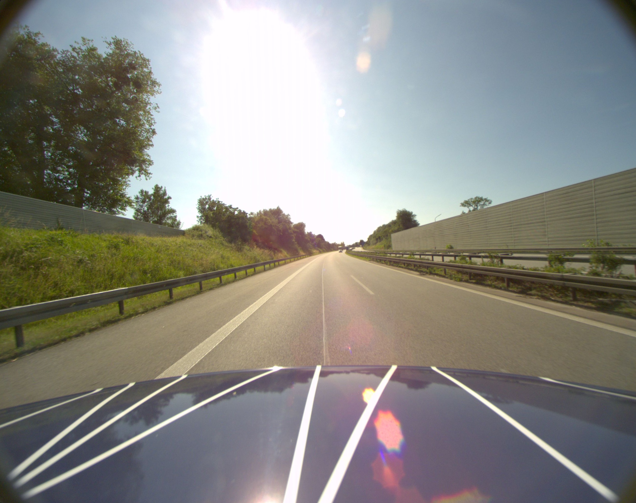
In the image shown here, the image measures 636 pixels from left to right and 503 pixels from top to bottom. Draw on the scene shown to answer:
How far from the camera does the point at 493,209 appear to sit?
96.2 feet

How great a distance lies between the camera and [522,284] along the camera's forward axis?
22.2 ft

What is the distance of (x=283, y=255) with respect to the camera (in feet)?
147

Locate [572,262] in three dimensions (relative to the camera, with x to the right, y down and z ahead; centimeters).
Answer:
(738, 25, 651)

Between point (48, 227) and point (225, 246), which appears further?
point (225, 246)

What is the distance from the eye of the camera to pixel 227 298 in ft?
27.2

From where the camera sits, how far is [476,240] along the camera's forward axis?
33201mm

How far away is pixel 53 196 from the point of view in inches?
950

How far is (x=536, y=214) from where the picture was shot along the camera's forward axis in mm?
23418

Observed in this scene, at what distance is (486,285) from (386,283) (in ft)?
12.7

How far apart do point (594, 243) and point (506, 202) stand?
33.3ft

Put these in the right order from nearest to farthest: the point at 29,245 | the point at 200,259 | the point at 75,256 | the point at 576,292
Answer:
1. the point at 576,292
2. the point at 29,245
3. the point at 75,256
4. the point at 200,259

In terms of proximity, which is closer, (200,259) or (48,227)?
(48,227)

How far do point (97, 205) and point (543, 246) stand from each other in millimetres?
51334

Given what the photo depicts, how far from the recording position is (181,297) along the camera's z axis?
9.31m

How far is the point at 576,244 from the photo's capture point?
19925mm

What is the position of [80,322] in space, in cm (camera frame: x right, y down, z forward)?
(-704, 201, 659)

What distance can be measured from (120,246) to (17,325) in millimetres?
10590

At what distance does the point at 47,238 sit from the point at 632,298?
19.5 m

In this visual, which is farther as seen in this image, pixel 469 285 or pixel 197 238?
pixel 197 238

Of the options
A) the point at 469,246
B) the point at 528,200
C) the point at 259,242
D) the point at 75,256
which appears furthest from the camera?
the point at 259,242

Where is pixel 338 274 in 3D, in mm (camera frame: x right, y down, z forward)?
(1355, 1388, 15359)

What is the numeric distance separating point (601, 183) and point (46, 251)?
34535mm
